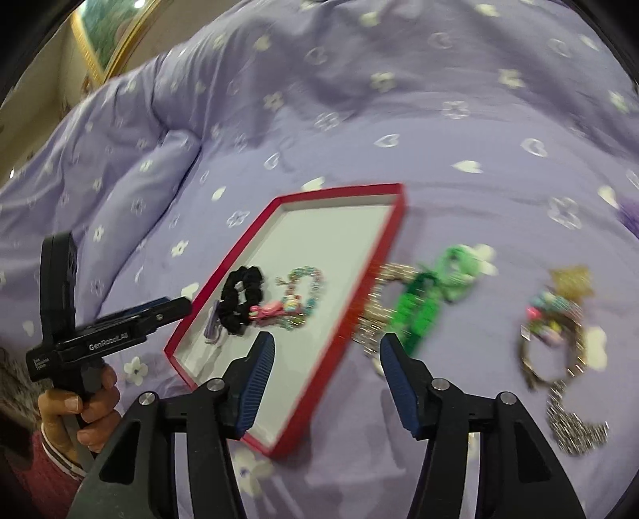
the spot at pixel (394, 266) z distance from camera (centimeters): 22.1
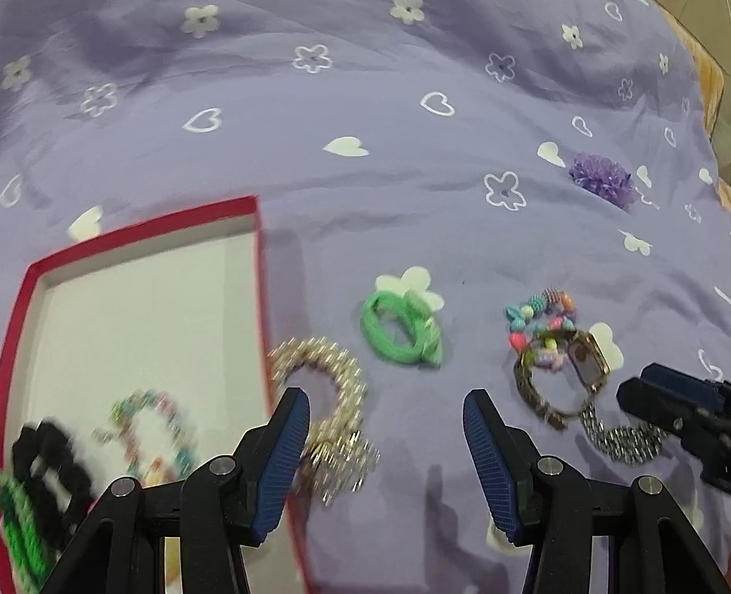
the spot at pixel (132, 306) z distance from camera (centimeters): 19.9
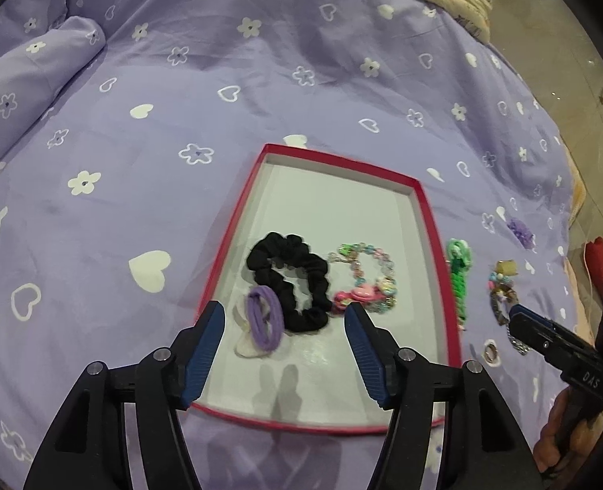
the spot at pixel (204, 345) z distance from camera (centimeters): 8.3
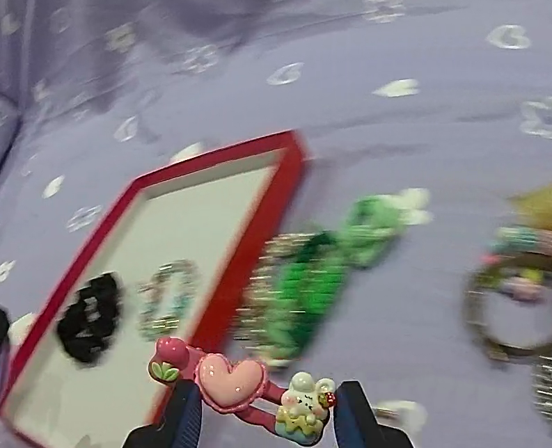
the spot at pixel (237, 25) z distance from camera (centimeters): 51.0
